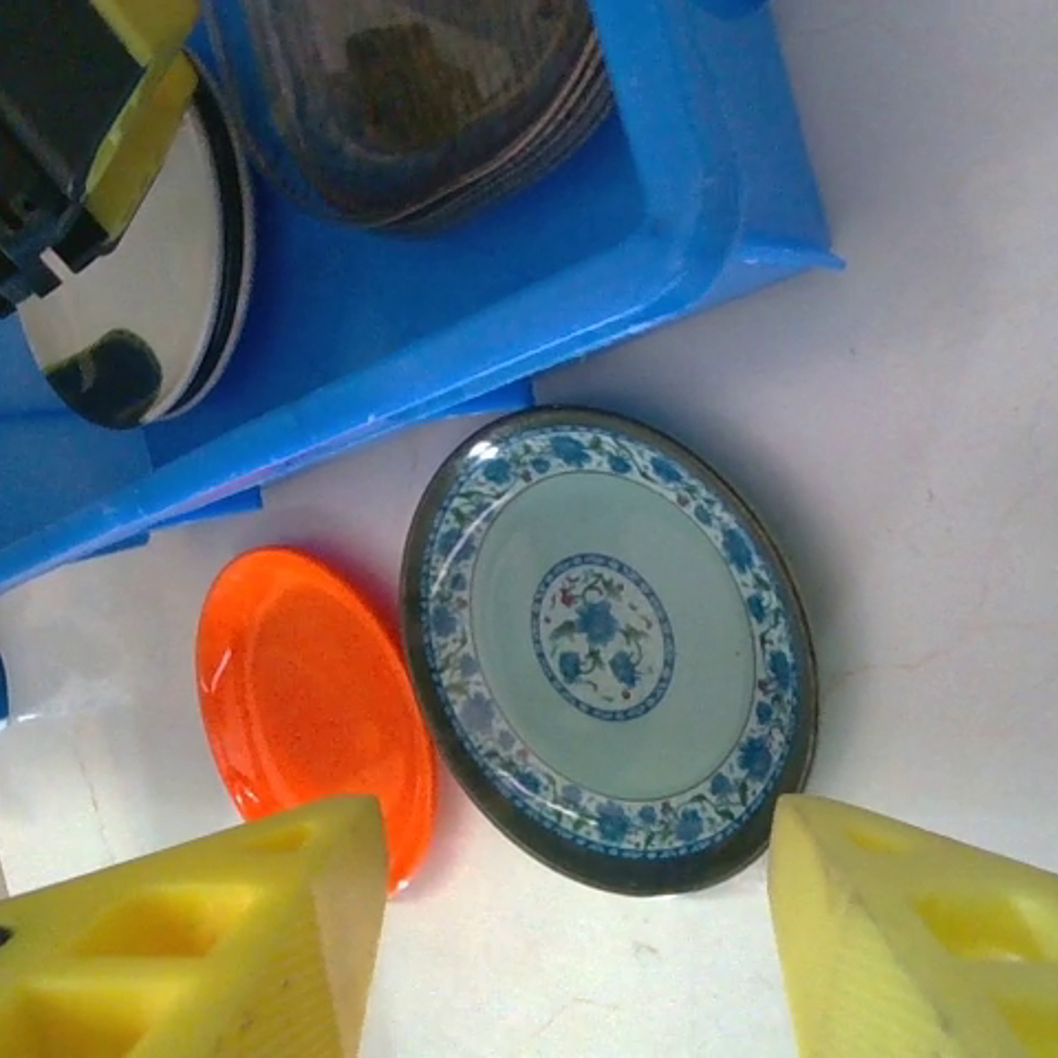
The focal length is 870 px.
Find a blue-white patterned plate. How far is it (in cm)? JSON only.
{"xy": [607, 640], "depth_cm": 26.9}
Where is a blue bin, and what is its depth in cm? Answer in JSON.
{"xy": [686, 208], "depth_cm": 12.8}
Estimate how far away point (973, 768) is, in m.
0.213
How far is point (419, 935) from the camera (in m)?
0.360
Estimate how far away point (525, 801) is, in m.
0.294
